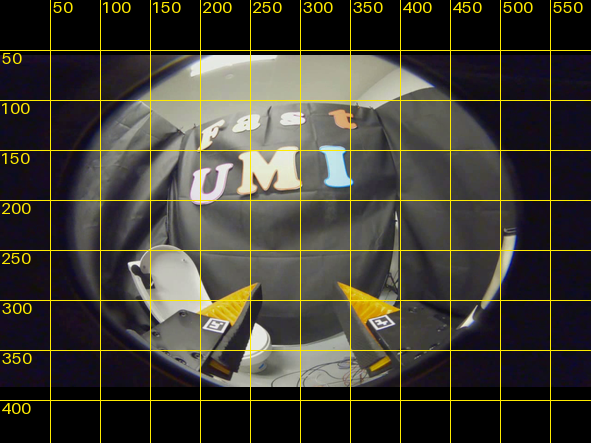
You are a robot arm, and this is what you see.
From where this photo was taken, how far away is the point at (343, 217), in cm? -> approx. 79.9 centimeters
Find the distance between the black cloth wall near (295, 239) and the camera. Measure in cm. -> approx. 79.6 centimeters
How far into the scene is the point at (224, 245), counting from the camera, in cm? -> approx. 77.3 centimeters
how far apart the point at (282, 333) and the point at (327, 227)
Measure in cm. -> approx. 95.1 centimeters
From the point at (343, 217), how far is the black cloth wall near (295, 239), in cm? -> approx. 29.4 centimeters
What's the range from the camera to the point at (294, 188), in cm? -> approx. 74.0 centimeters
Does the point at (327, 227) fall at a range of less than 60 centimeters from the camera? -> no
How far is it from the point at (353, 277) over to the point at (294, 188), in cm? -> approx. 67.7 centimeters
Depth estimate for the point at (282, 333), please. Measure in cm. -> approx. 84.7 centimeters
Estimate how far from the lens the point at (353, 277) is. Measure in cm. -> approx. 82.4 centimeters
